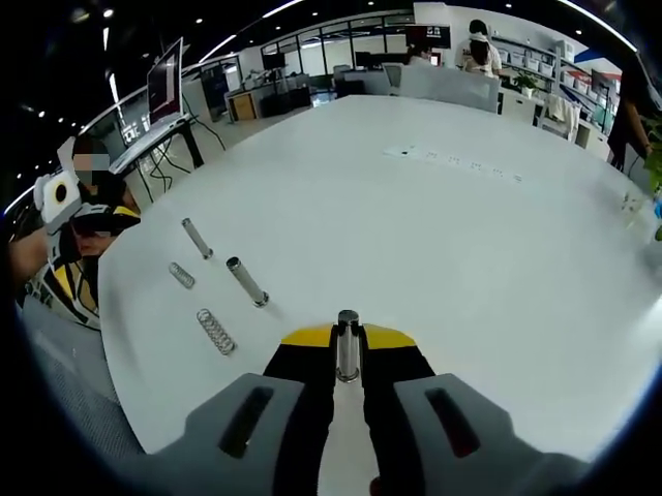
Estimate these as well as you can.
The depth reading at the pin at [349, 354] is 4.7 in.
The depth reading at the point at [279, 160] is 17.7 in.
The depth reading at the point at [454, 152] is 16.0 in.
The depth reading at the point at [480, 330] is 5.6 in.
